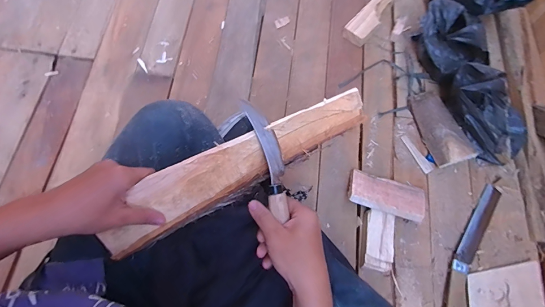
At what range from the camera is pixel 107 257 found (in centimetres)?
41.1

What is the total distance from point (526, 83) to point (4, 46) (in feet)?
4.020

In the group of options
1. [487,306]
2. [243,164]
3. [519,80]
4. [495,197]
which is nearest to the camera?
[243,164]

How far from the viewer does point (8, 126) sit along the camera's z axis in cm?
69.7

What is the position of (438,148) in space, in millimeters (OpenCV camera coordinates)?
(356, -12, 687)

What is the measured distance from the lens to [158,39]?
79.2cm

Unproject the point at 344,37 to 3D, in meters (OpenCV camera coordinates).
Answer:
(0.184, -0.298, 0.823)

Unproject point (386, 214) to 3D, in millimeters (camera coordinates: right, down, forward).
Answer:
(224, 120, 629)

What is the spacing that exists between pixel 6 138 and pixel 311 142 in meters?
0.672

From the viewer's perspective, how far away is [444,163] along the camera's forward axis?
26.84 inches

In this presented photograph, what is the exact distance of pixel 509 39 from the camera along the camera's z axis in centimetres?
80.2

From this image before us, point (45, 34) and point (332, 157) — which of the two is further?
point (45, 34)

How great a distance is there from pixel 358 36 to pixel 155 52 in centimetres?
50.0

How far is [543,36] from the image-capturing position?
0.757 m

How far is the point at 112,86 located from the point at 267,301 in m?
0.619

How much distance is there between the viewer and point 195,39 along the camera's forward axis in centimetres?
79.8

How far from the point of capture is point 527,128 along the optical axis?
0.700 meters

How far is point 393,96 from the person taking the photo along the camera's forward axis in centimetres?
76.0

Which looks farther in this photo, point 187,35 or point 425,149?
point 187,35

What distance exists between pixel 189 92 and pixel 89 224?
457 mm

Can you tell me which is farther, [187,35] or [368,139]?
[187,35]

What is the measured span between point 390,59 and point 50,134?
80.5 centimetres

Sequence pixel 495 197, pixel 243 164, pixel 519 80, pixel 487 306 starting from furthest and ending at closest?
pixel 519 80, pixel 495 197, pixel 487 306, pixel 243 164
